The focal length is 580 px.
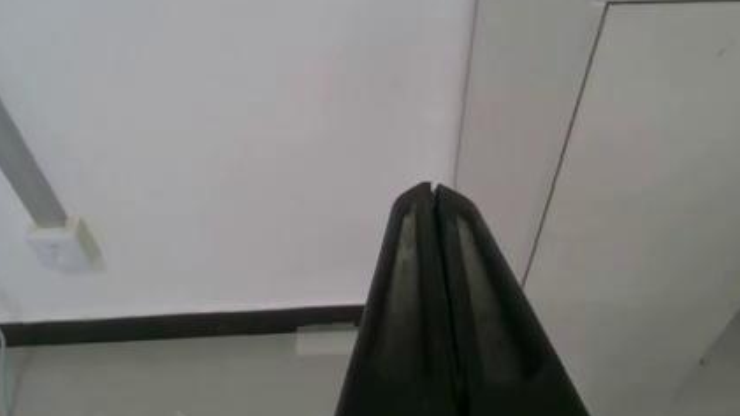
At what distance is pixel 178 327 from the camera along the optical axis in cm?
102.0

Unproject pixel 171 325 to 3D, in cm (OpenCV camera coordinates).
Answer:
(-34.9, 20.7, 101.5)

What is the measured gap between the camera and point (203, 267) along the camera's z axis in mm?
923

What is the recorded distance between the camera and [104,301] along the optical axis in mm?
968

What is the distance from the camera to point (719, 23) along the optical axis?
33.4 cm

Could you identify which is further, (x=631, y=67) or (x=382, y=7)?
(x=382, y=7)

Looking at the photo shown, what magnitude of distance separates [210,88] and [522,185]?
0.399 meters

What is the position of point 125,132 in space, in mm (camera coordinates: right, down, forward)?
(-306, -94, 733)

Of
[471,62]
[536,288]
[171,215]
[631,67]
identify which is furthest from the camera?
[171,215]

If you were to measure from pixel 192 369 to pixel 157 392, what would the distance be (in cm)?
6.7

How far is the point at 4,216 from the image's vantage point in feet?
2.703

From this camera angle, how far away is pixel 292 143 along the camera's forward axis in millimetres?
755

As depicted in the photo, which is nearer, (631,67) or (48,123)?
(631,67)

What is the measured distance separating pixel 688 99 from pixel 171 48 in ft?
1.733

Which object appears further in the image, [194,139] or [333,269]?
[333,269]

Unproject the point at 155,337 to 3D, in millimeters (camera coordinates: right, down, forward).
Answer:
(-385, 234, 1037)

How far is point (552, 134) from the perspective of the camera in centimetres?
42.1

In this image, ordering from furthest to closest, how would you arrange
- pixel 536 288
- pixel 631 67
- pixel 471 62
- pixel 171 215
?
1. pixel 171 215
2. pixel 471 62
3. pixel 536 288
4. pixel 631 67

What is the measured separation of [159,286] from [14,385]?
1.066 feet

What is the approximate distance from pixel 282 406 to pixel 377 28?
0.640 m

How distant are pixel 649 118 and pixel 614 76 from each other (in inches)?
1.92

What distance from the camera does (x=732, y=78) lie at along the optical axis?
0.363m

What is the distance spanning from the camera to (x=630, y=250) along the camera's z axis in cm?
49.0
